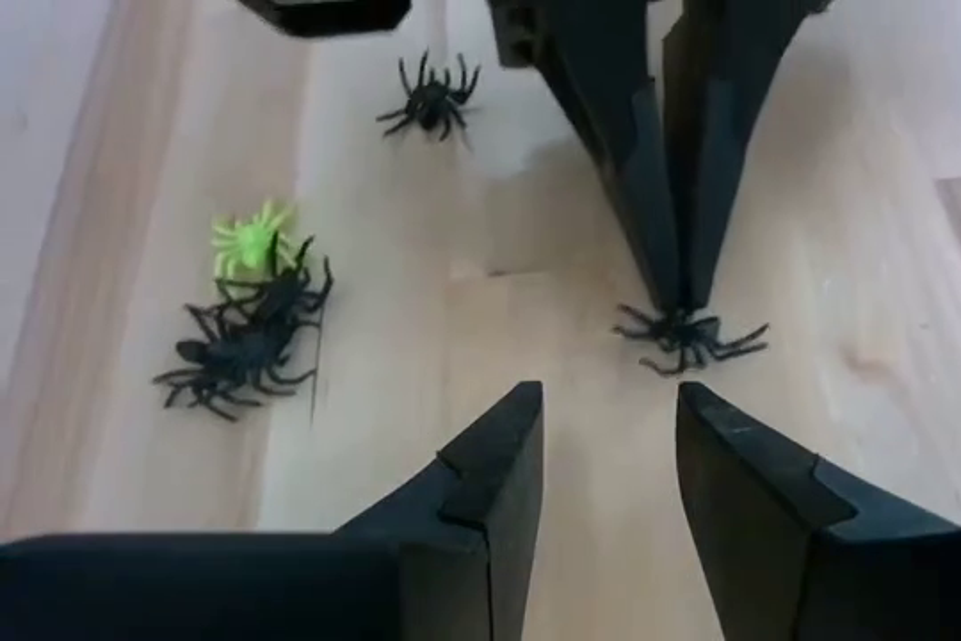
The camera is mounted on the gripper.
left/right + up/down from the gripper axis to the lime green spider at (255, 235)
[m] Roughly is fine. 0.10 left, 0.02 up
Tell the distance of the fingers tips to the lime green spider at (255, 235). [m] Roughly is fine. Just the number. 0.12
